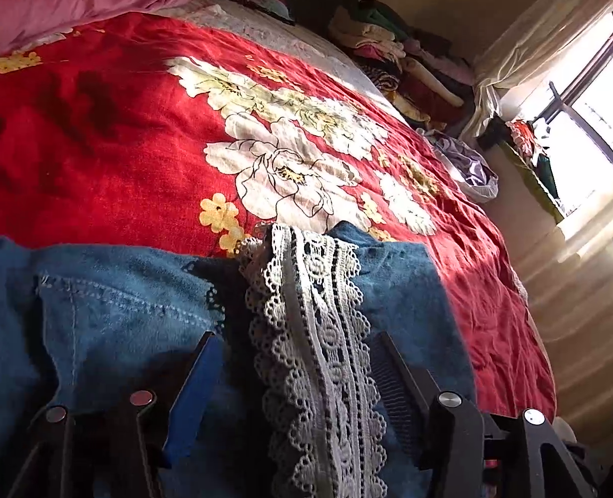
How far does point (318, 170) lie from the point of view of this shot in centimetres? Tell me briefly. That's 29.8 cm.
From the camera's point of view, how much farther is point (394, 9) than point (528, 325) in centimetres? Tell me briefly. I'd say 122.2 cm.
The bed at (104, 145) nearer to the lens than point (277, 122)? Yes
please estimate depth for point (491, 147)
In centimetres, please. Tell me briefly. It's roughly 173.4 cm from the lens.
Give me the range from the camera to point (306, 411). In centimetres, please. Tell me briefly. Close to 11.7 cm.
How far off is point (107, 304) from whoever took this picture in centimetres? Tell me briefly. It's 9.9 cm away.
How far is point (491, 147) to the bed at (104, 145) in centimetres? Tell me briefly. About 218.2 cm.
How much distance lies between point (394, 9) and point (277, 122), point to point in centimetres? Tell me briefly. Roughly 220.1 cm.
